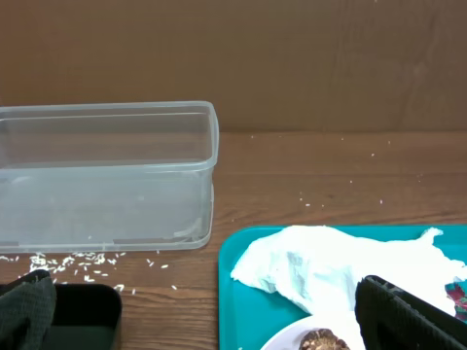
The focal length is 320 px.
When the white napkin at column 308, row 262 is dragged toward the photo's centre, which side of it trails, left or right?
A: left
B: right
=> B
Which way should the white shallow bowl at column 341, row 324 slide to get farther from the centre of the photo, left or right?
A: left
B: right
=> B
